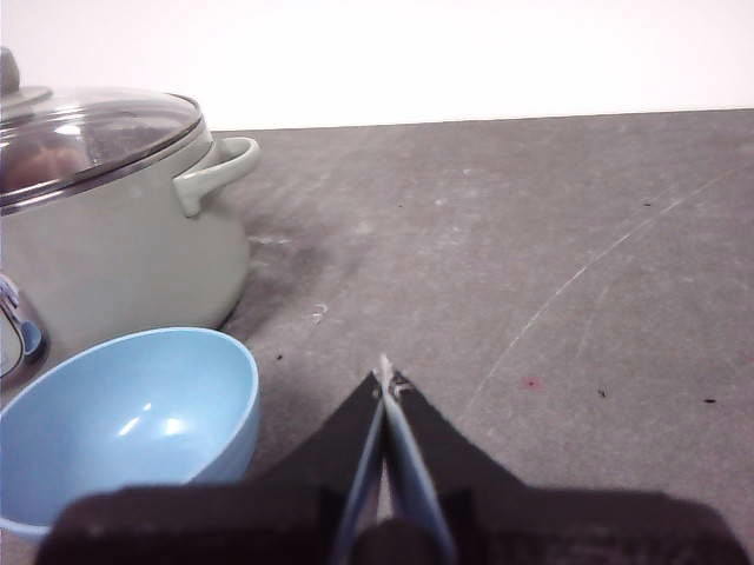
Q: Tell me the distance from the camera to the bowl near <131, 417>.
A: About 285 mm.
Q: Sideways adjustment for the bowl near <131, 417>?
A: Something like 136 mm to the left.
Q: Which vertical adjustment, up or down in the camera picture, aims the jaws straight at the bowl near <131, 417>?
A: Down in the wrist-cam view.
